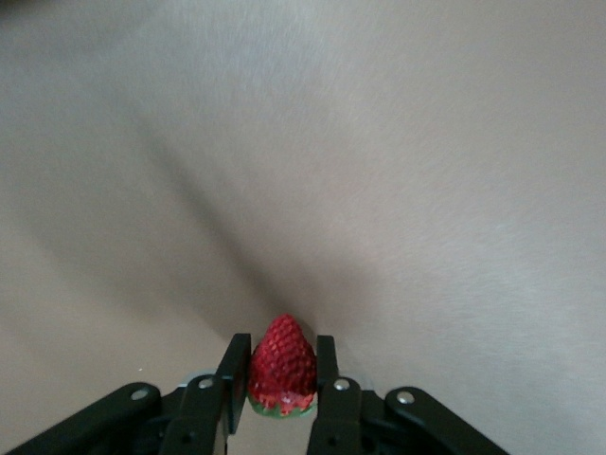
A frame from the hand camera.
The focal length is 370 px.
* **camera range to the point at [396, 187] (millimeters):** 154
* **closer: the point at [306, 391] or the point at [93, 304]:** point at [306, 391]
* **camera-to-point at [437, 262] distance (millimeters):** 157
* **the point at [97, 26] range from camera (millimeters):** 157
* **the point at [463, 252] to the point at [93, 304] straight line (millimeters):** 173
